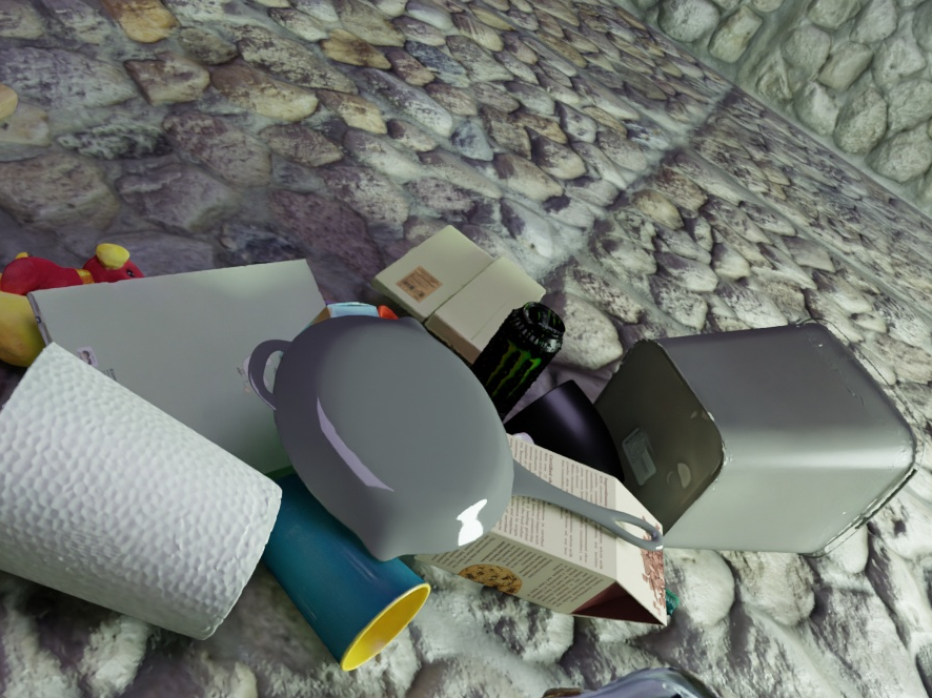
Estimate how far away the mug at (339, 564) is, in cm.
65.0
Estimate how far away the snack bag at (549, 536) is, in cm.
76.7
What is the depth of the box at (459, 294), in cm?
98.7
